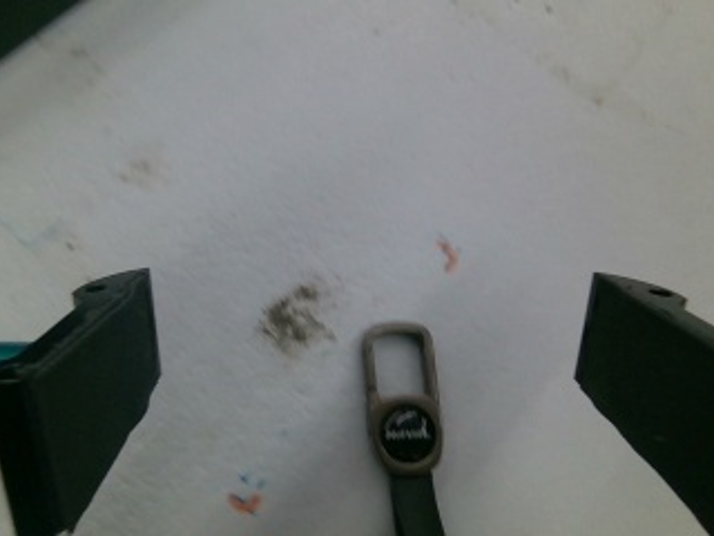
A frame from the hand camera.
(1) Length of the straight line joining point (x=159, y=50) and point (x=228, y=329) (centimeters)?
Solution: ~10.9 cm
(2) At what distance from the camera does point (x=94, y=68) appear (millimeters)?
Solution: ~168 mm
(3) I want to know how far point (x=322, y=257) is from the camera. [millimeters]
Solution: ~159 mm
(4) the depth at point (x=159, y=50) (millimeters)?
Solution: ~174 mm
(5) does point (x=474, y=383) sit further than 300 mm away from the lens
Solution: No
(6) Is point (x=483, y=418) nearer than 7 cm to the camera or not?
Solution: No
